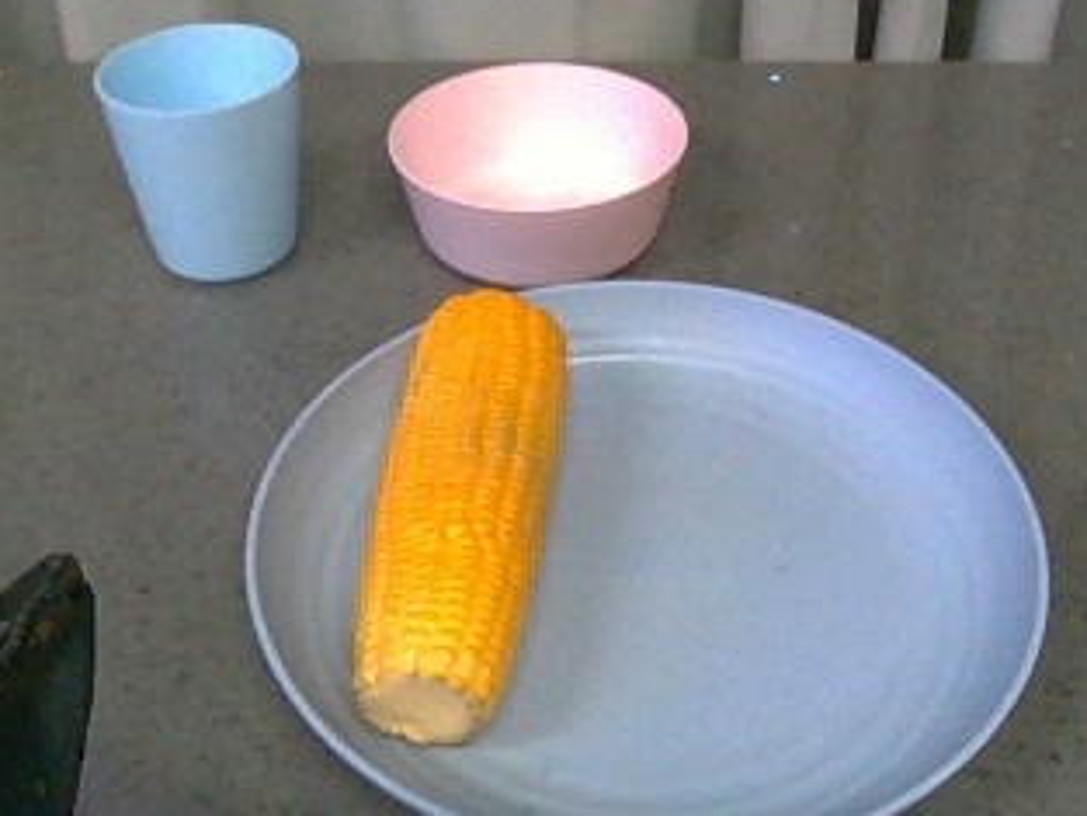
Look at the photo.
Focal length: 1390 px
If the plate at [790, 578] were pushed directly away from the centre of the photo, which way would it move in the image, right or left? Right.
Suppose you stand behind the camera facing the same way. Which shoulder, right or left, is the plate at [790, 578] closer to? Right.
